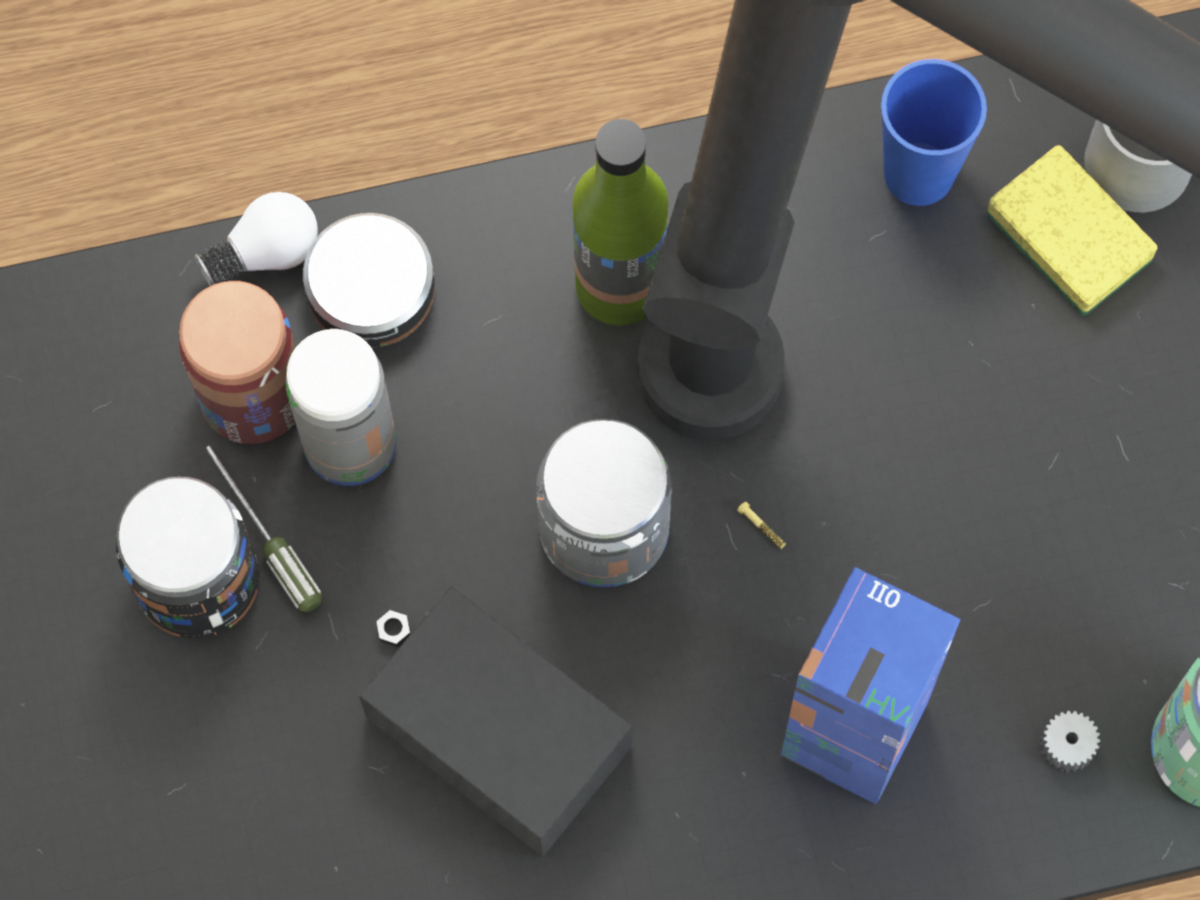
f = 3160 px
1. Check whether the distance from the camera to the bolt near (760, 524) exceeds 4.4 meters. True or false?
False
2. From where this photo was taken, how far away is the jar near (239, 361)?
About 1.96 meters
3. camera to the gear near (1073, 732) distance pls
About 1.99 meters
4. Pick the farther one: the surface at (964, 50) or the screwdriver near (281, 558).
The surface at (964, 50)
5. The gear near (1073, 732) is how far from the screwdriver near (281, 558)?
About 0.52 meters
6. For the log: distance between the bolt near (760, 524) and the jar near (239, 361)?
About 0.35 meters
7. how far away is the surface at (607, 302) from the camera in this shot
About 2.06 meters
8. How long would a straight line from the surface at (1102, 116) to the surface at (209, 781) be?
About 0.79 meters
